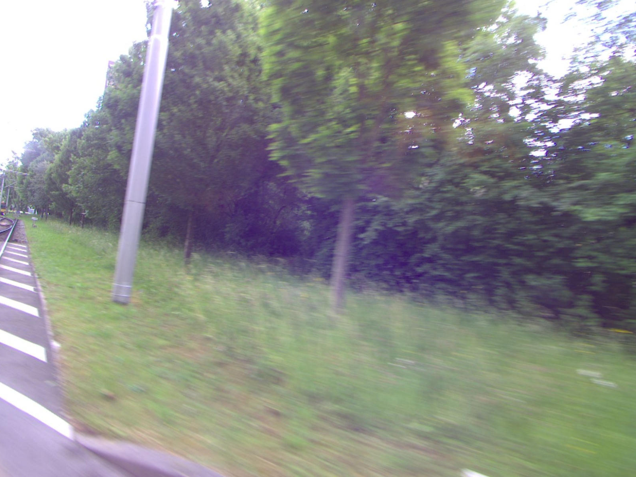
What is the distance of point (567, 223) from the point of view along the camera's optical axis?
965 centimetres

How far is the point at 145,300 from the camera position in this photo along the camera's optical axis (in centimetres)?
838

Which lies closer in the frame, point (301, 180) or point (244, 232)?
point (301, 180)

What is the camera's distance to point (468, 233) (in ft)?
33.4

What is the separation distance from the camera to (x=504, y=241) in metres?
9.25

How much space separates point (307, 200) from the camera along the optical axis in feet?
52.0

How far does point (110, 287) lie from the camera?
916cm

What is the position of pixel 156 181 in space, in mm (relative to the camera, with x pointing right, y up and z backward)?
(-5445, 1861, -13290)

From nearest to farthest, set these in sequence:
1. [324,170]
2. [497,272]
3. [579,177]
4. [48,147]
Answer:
[324,170], [579,177], [497,272], [48,147]

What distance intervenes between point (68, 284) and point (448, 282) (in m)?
9.42

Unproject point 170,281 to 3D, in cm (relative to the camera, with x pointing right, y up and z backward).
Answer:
(-343, -96, -910)

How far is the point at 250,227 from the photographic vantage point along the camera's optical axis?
21432 millimetres

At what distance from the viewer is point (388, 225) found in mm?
11726

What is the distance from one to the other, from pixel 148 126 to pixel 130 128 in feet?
17.6

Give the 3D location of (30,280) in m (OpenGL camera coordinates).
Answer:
(-6.54, -0.92, -8.88)

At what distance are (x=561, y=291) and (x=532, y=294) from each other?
104 cm

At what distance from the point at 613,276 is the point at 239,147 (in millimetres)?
10612

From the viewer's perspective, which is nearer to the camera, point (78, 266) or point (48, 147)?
point (78, 266)

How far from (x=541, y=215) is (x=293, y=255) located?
46.7ft

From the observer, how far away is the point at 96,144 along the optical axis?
27164 mm

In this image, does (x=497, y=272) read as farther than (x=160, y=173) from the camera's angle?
No

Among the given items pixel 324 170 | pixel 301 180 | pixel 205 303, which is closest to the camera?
pixel 324 170

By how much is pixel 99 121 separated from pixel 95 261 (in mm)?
10493
